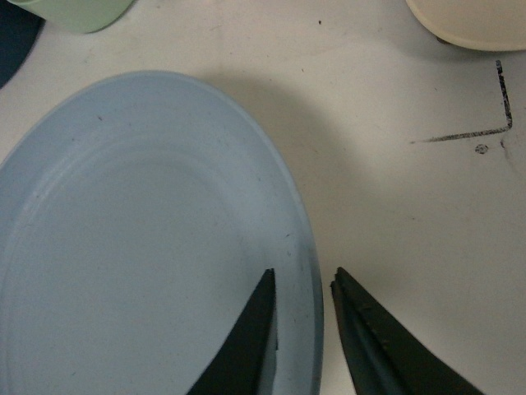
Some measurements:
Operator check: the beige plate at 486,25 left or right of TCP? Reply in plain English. Compared with the jaws, the beige plate is off to the right.
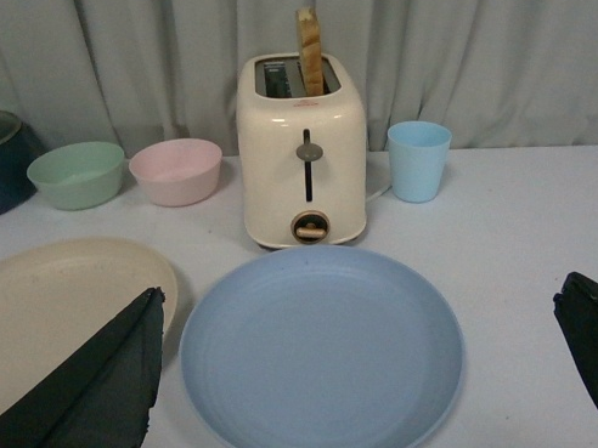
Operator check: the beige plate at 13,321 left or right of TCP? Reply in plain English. Compared with the jaws, the beige plate at 13,321 is off to the left.
